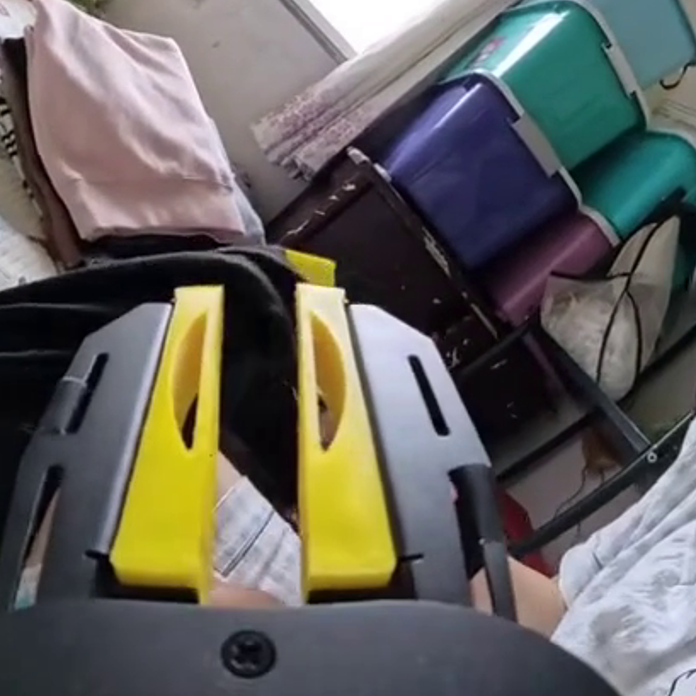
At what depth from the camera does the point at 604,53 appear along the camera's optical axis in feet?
3.426

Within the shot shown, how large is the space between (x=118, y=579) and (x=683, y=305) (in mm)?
1617

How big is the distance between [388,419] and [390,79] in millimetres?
1534

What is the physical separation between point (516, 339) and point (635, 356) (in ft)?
1.123

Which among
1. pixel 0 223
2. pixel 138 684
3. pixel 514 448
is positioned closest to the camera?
pixel 138 684

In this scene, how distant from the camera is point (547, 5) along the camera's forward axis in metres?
1.087

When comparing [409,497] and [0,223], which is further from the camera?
[0,223]

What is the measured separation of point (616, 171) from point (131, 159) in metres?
1.287

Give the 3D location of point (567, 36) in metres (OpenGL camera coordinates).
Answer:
(0.607, 0.766, -1.017)

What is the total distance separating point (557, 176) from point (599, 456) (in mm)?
773

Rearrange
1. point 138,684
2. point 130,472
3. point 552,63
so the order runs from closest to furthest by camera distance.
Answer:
1. point 138,684
2. point 130,472
3. point 552,63

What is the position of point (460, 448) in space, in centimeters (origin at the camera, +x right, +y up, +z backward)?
(2.0, -1.8, -8.5)

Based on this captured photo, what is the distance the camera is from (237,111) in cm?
154.9

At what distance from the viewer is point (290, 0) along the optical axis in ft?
4.637

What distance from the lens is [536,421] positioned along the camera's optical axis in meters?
1.500

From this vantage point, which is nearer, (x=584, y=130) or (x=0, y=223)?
(x=0, y=223)

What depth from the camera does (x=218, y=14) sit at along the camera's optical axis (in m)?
1.396

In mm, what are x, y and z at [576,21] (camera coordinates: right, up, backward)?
(635, 805, -998)

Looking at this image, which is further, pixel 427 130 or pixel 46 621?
pixel 427 130

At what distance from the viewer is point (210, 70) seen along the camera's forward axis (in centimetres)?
147.8

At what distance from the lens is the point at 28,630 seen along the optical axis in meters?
0.045

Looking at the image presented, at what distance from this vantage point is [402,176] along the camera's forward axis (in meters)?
1.196

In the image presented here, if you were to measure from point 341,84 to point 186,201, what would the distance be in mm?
962
